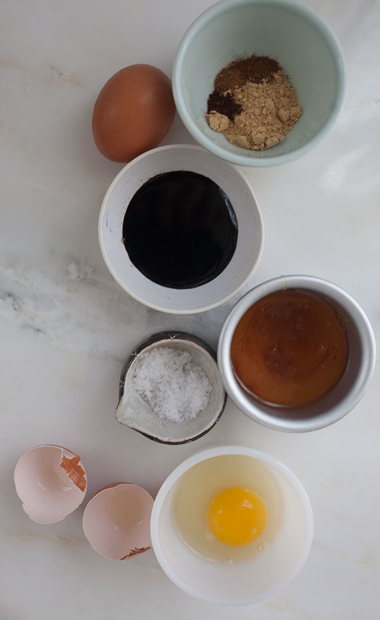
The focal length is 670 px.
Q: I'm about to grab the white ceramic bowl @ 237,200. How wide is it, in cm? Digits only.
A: 9.0
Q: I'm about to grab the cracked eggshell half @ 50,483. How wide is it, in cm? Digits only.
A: 4.2
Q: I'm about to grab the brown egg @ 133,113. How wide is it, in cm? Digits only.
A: 4.1
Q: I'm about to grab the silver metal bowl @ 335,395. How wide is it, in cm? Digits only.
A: 7.9
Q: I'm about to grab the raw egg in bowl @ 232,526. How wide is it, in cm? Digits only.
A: 9.2
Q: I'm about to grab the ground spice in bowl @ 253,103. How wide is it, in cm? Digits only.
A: 5.0
